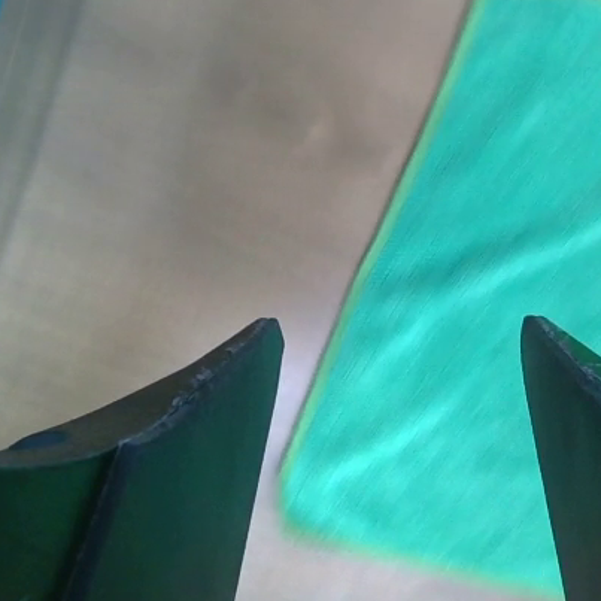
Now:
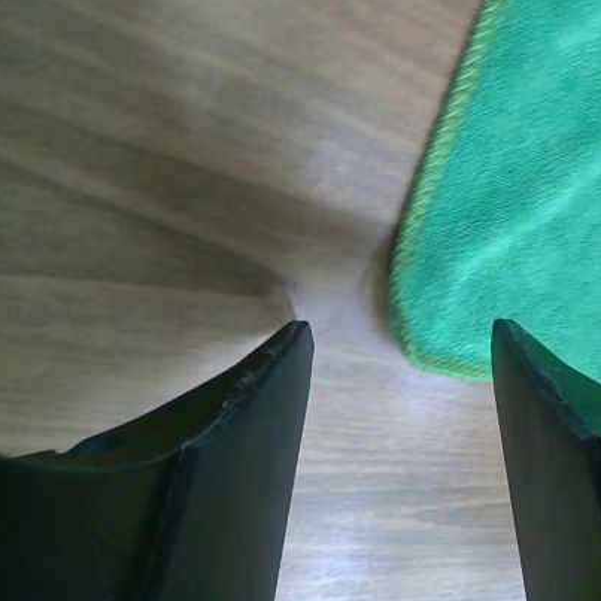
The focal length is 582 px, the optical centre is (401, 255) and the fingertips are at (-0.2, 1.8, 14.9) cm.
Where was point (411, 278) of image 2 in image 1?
[296, 474]
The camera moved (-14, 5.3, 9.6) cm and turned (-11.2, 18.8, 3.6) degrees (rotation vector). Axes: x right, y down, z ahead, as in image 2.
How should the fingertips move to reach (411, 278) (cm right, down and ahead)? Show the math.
Match in image 1: (296, 474)
Lens distortion: small
Corrected for the turn = (296, 474) rotated by (11.2, -18.8, -3.6) degrees = (103, 381)
Parallax in x = 103 - 411 = -308 px
Pixels from centre = 103 - 401 = -298 px
Depth = (focal length * move right - pixels from centre * move ahead) / parallax = (582 * (-14) - (-298) * 9.6) / (-308) = (-8148 - (-2860.8)) / (-308) = -5287.2 / (-308) = 17.2 cm
Right of the camera = (x - centre x) * depth / focal length = (411 - 401) * 17.2 / 582 = 0.3 cm
Down from the camera = (y - centre y) * depth / focal length = (278 - 255) * 17.2 / 582 = 0.7 cm
Offset = (right, down, depth) - fingertips = (0.3, 0.7, 17.2) - (-0.2, 1.8, 14.9) = (0.5, -1.1, 2.3) cm
Between the fingers? no
